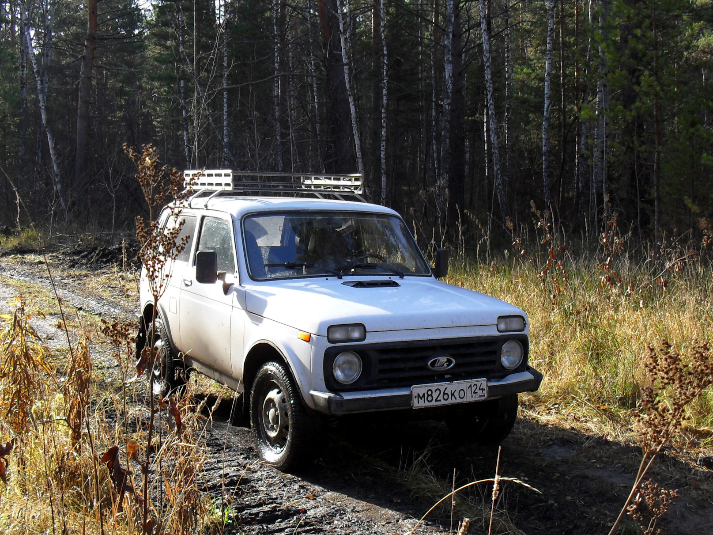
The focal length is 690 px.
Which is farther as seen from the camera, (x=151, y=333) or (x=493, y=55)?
(x=493, y=55)

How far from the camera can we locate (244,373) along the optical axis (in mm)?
4864

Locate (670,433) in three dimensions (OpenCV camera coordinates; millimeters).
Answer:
(955, 503, 2107)

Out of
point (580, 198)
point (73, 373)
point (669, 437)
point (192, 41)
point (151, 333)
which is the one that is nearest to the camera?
point (669, 437)

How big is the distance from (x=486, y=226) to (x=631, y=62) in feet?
20.2

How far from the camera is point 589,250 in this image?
11889mm

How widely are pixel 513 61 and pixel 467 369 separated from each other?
35.0 metres

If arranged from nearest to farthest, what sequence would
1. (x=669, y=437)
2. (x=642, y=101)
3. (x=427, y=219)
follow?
1. (x=669, y=437)
2. (x=642, y=101)
3. (x=427, y=219)

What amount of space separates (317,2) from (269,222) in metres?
11.4

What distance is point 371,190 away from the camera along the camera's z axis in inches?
803

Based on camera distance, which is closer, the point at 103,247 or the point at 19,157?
the point at 103,247

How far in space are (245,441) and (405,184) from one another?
23.1 metres

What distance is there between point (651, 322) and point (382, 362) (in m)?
3.77

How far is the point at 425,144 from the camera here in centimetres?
2896

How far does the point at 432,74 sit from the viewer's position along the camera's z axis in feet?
94.0

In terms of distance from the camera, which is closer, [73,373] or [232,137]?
[73,373]

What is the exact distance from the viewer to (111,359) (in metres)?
7.30

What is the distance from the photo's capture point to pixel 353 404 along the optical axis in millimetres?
4082

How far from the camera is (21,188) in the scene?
24537 mm

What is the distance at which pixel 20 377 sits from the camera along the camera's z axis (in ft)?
13.7

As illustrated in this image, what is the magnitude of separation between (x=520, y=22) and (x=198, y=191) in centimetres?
1197

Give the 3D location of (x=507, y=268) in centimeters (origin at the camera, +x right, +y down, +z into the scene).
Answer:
(203, 1, 926)

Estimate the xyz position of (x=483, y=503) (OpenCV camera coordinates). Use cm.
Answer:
(74, 138, 405)
